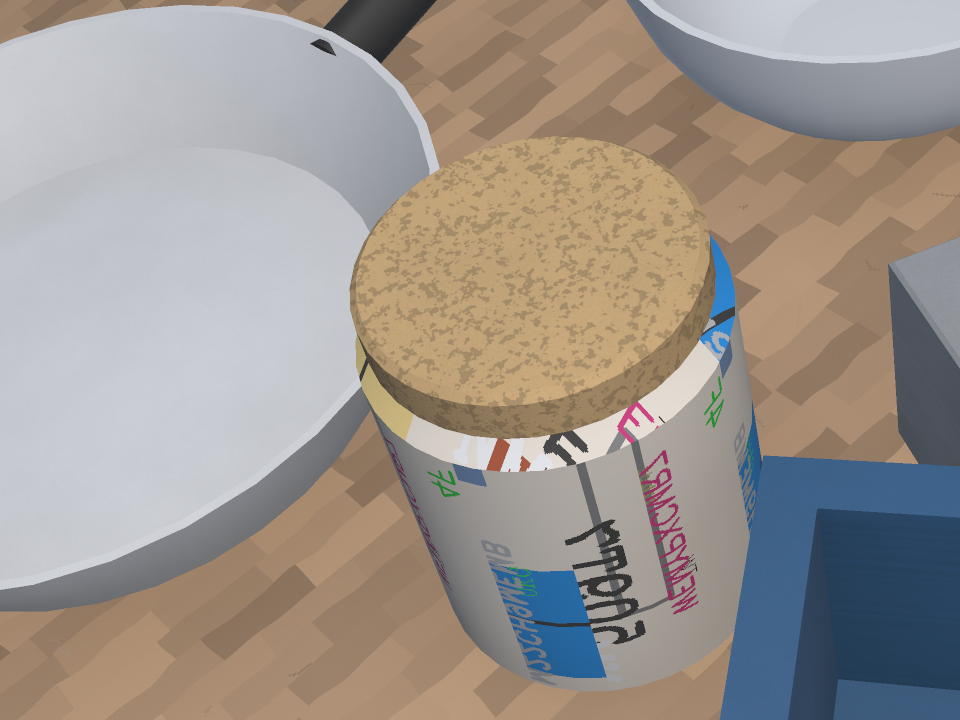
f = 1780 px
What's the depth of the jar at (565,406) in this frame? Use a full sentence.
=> The camera sees the jar at (565,406) at a depth of 36.7cm.
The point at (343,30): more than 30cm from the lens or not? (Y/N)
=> Y.
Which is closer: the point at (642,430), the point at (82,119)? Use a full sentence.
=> Out of the point at (642,430) and the point at (82,119), closest to the camera is the point at (642,430).
